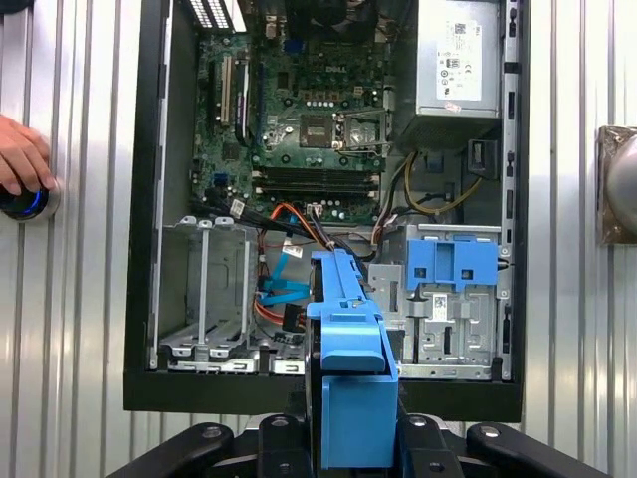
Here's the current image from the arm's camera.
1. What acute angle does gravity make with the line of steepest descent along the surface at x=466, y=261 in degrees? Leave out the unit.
89
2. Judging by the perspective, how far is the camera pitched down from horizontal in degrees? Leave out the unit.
88
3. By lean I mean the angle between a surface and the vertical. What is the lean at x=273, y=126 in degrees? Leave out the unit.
89
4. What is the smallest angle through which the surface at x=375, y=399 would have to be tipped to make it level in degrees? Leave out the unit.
7
